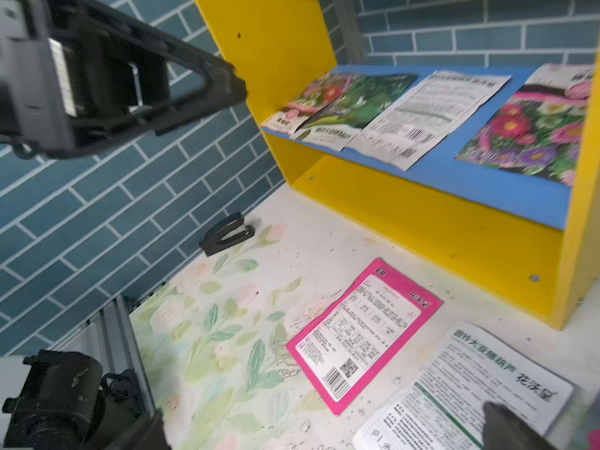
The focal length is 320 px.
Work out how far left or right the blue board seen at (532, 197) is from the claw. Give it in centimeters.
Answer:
17.6 cm right
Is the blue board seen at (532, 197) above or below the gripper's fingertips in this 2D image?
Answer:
above
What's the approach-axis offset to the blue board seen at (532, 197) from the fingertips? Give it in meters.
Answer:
0.189 m
